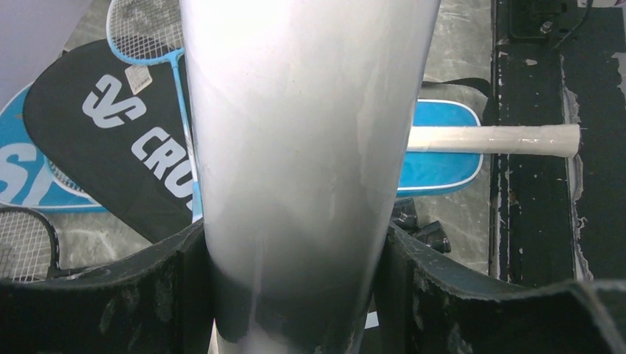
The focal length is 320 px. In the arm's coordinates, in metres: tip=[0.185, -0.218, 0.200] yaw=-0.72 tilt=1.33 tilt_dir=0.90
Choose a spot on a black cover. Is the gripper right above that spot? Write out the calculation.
Black cover: at (88, 149)
Where the gripper would land: (299, 216)
Offset right in the image ~ -0.333 m
Offset up in the image ~ 0.161 m
Image right, in the arm's axes = (cos(yaw), sin(yaw)) = (cos(-0.72), sin(-0.72)) = (0.752, -0.659)
Image up, in the arm's axes = (-sin(yaw), cos(yaw)) = (0.659, 0.752)
Move = offset right * image right + offset up * image up = -0.333 * (0.752, -0.659) + 0.161 * (0.659, 0.752) = (-0.144, 0.341) m
New position = tip + move = (0.185, -0.218) + (-0.144, 0.341) = (0.041, 0.123) m
Distance to move = sqrt((-0.144)**2 + 0.341**2) = 0.370 m
Lined up (within 0.02 m)? 0.370 >= 0.02, so no
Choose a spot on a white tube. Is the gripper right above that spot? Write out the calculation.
White tube: at (553, 140)
Where the gripper would land: (299, 216)
Offset right in the image ~ 0.193 m
Offset up in the image ~ 0.103 m
Image right, in the arm's axes = (cos(yaw), sin(yaw)) = (cos(-0.72), sin(-0.72)) = (0.752, -0.659)
Image up, in the arm's axes = (-sin(yaw), cos(yaw)) = (0.659, 0.752)
Move = offset right * image right + offset up * image up = 0.193 * (0.752, -0.659) + 0.103 * (0.659, 0.752) = (0.213, -0.050) m
New position = tip + move = (0.185, -0.218) + (0.213, -0.050) = (0.398, -0.268) m
Distance to move = sqrt(0.213**2 + (-0.050)**2) = 0.219 m
Lined up (within 0.02 m)? 0.219 >= 0.02, so no
